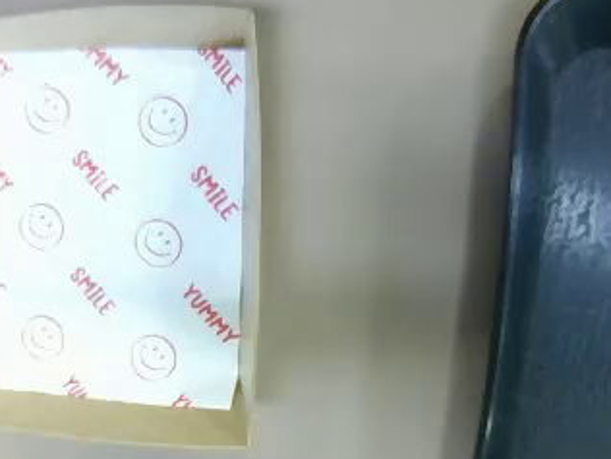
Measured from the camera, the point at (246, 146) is 240 millimetres away.
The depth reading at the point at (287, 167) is 242 millimetres.
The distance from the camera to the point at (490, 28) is 228 millimetres.
